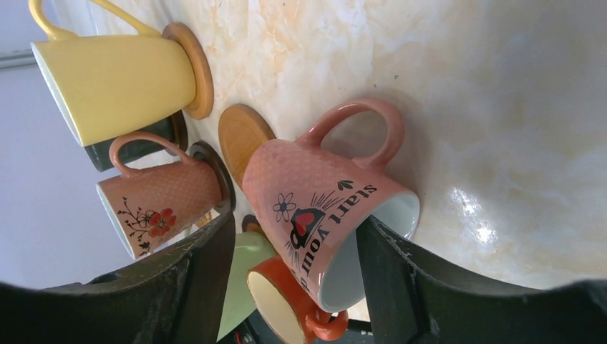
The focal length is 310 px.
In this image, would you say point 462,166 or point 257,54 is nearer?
point 462,166

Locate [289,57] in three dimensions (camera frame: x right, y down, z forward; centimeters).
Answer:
(-0.9, -7.2, 19.0)

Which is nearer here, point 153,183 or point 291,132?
point 291,132

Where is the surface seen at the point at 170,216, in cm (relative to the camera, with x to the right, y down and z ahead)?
(-12.7, 4.0, 29.3)

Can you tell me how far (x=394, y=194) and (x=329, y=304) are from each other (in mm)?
57

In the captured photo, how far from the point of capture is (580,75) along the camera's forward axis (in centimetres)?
9.6

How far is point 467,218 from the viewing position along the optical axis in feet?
0.472

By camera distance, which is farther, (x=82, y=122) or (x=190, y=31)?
(x=190, y=31)

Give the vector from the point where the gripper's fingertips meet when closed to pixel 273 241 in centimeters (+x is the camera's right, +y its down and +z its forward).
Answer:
(-1.1, 1.3, 0.5)

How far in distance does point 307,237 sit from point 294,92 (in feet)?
0.346

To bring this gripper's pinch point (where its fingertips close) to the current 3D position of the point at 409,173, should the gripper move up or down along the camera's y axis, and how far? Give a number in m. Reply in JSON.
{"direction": "up", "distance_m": 0.021}

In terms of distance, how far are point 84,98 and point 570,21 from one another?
269 mm

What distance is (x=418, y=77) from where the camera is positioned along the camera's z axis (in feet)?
0.444

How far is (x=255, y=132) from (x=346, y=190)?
0.418 feet

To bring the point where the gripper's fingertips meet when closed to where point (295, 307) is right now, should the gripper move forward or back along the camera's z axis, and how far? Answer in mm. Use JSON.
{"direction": "forward", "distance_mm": 39}

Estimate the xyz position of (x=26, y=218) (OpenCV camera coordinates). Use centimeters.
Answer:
(-62.7, 9.9, 69.2)

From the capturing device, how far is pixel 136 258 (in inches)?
10.98

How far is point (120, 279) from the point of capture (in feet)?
0.231

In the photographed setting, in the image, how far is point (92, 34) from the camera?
1.694ft

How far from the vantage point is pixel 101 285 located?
64 mm

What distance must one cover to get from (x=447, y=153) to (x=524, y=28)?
0.055 m

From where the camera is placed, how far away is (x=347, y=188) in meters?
0.134

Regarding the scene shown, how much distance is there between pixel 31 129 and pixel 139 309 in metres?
0.941

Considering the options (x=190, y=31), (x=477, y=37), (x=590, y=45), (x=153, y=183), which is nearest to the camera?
(x=590, y=45)

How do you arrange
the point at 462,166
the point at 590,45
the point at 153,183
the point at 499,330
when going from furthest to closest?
the point at 153,183 → the point at 462,166 → the point at 590,45 → the point at 499,330

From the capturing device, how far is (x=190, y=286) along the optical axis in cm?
8.7

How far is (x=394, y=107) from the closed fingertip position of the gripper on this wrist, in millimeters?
71
